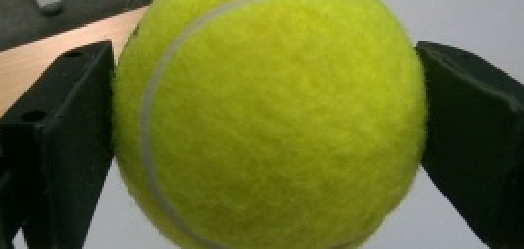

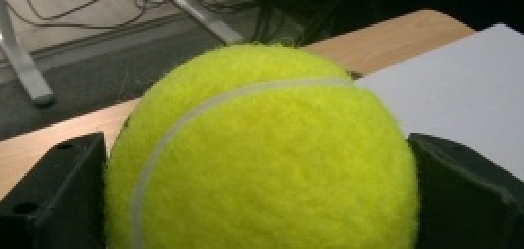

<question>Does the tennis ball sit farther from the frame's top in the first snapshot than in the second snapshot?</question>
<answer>No.</answer>
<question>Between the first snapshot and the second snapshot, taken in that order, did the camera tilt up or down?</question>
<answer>Up.</answer>
